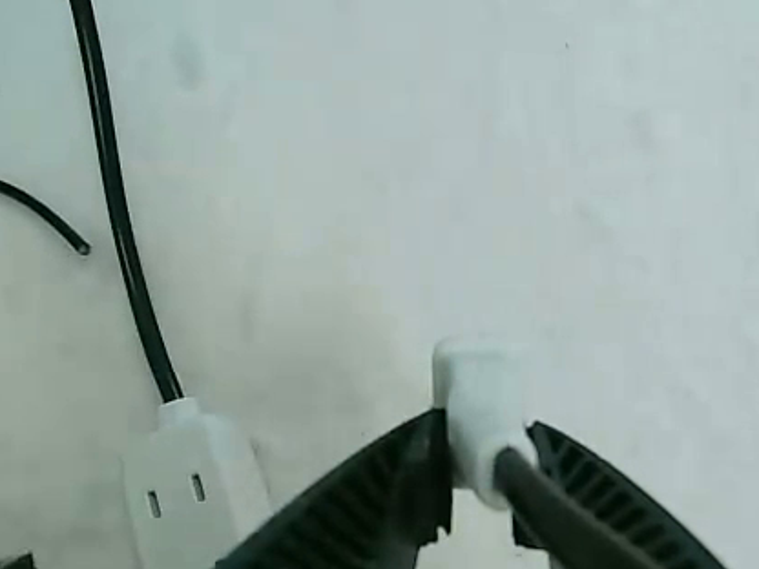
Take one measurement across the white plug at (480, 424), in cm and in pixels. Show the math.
Real size ≈ 1.3 cm
Endpoints: (448, 430), (525, 416)
Apparent size = √((525 − 448)² + (430 − 416)²) = 78 px
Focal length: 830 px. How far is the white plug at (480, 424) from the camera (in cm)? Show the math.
Distance from the camera = focal length × real size ÷ apparent size = 830 × 1.3 ÷ 78 = 13.8 cm
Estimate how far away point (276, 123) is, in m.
0.238
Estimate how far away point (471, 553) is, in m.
0.212
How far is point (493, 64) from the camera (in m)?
0.229
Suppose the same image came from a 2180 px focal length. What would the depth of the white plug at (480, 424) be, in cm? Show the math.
Distance from the camera = focal length × real size ÷ apparent size = 2180 × 1.3 ÷ 78 = 36.3 cm
